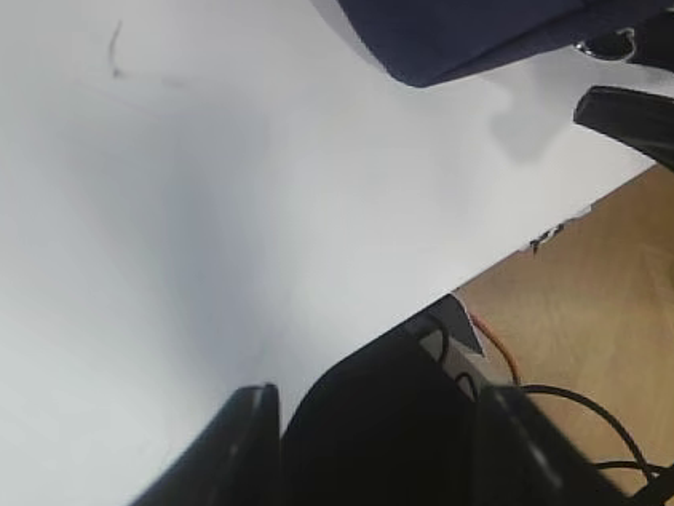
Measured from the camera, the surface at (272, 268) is 12.9 inches away.
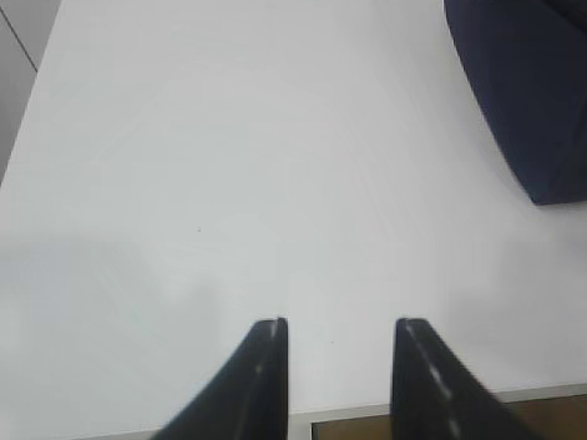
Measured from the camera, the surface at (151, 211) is 16.6 inches away.
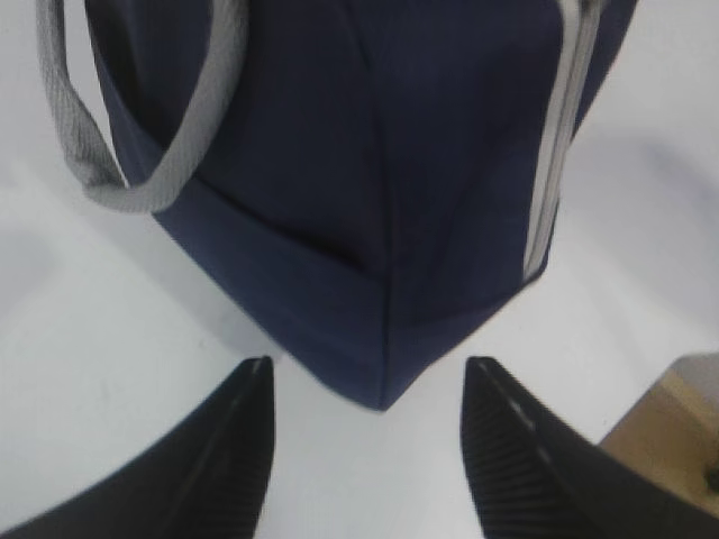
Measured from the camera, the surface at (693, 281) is 17.2 inches away.
